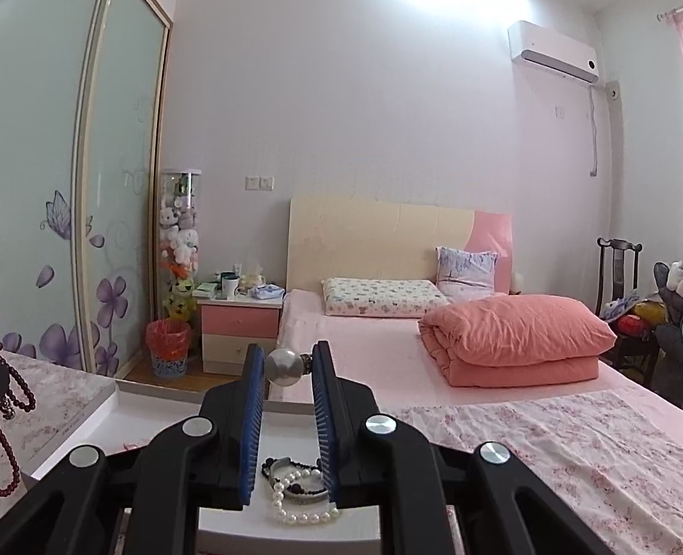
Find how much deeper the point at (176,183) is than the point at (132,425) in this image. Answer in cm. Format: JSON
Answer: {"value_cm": 165}
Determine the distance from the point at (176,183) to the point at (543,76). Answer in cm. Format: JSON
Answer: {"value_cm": 278}
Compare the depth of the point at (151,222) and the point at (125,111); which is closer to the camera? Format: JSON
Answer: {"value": "point at (125,111)"}
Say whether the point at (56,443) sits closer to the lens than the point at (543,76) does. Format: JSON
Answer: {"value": true}
